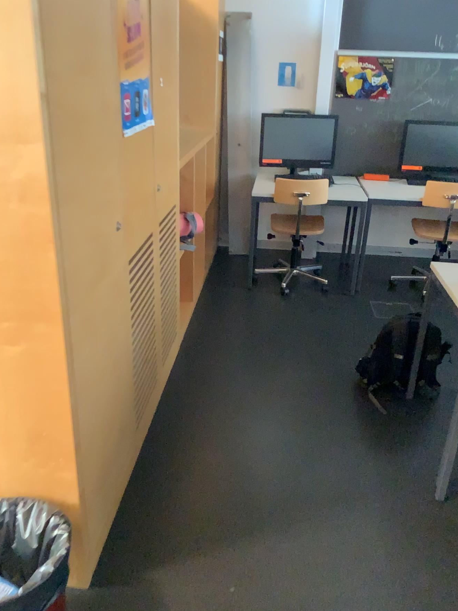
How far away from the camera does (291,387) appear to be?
288 cm

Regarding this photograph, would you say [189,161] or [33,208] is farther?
[189,161]

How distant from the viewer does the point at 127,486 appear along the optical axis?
2.14 meters

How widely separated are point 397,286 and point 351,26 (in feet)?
6.59

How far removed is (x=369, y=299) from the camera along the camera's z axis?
4.04 metres

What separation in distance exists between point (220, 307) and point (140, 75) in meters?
2.01

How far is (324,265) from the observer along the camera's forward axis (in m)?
4.60

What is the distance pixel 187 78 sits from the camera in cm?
405

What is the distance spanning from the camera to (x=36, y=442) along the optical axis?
151 cm

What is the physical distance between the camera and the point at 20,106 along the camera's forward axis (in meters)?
1.15

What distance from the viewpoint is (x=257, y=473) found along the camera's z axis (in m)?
2.26

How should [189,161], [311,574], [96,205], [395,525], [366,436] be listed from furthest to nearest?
[189,161], [366,436], [395,525], [311,574], [96,205]

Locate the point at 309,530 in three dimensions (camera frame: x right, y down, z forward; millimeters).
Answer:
(289, 809, 1987)

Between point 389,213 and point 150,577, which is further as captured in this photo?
point 389,213

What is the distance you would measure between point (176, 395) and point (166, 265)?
0.65 metres

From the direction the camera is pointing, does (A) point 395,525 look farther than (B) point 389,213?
No

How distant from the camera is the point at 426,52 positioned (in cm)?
420

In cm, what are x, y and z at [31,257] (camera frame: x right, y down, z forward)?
(-46, -11, 129)

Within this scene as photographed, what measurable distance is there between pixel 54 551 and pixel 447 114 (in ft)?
13.6

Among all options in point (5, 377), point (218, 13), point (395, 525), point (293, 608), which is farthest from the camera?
point (218, 13)

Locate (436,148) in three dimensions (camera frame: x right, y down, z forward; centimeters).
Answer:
(159, -120, 425)

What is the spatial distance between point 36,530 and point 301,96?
12.8 ft

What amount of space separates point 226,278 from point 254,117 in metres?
1.40
